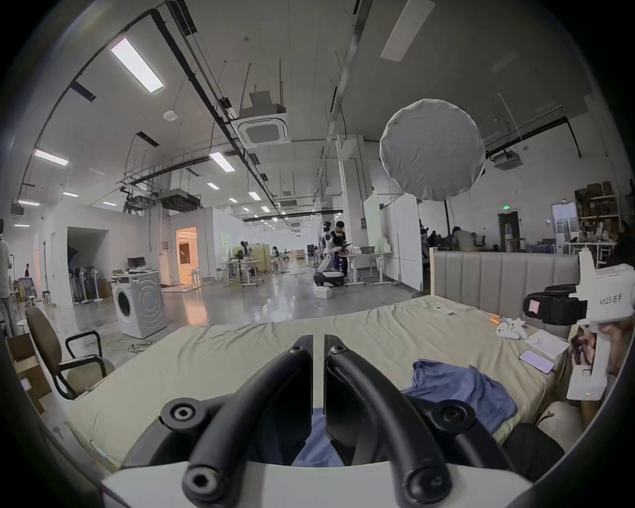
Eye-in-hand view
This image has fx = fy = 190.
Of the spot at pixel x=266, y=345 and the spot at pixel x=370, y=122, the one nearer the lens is the spot at pixel x=266, y=345.
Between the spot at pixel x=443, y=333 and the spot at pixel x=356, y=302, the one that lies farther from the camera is the spot at pixel x=356, y=302.
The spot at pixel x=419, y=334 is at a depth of 0.79 m.
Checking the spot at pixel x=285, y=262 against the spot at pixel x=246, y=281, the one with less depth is the spot at pixel x=246, y=281.
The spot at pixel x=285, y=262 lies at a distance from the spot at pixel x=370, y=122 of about 6.15 m.
